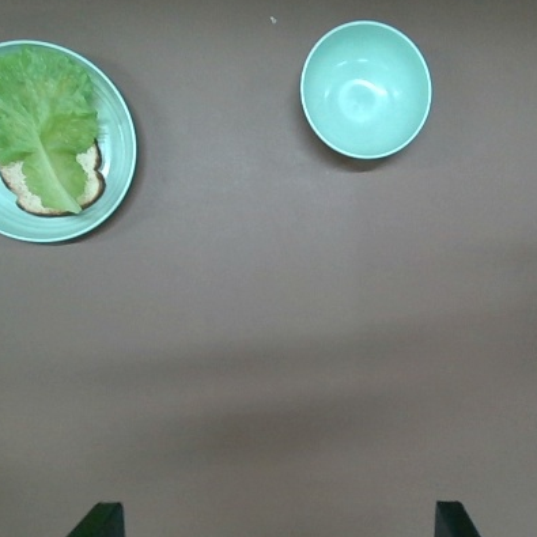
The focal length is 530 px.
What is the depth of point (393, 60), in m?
0.557
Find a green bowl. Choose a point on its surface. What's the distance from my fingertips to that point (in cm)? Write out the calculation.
Where the fingertips would meet: pixel (281, 513), depth ≈ 16.4 cm
Green bowl: pixel (366, 76), depth ≈ 56.7 cm
Ahead = object depth − fingertip depth = 56.7 − 16.4 = 40.3 cm
Right of the fingertips ≈ 6.7 cm
Down from the fingertips ≈ -31.9 cm
Total distance = √(ahead² + right² + down²) = √(40.3² + 6.7² + (-31.9)²) = 51.8 cm
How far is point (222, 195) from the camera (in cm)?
58.2
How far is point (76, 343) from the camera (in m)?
0.589
